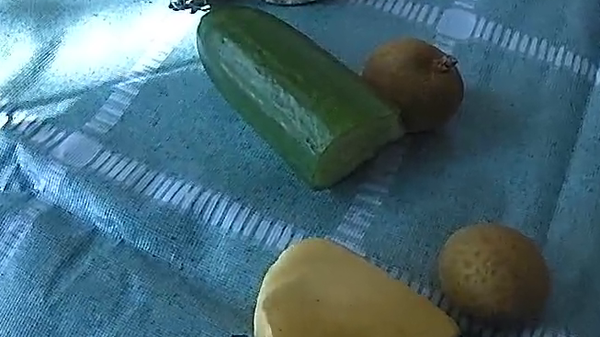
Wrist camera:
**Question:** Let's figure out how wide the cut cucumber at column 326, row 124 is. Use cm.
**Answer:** about 3.2 centimetres

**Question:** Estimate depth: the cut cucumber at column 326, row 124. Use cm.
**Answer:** about 18.4 centimetres

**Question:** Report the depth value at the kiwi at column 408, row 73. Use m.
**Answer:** about 0.201 metres

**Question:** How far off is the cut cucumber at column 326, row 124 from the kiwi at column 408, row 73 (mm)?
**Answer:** about 33 millimetres

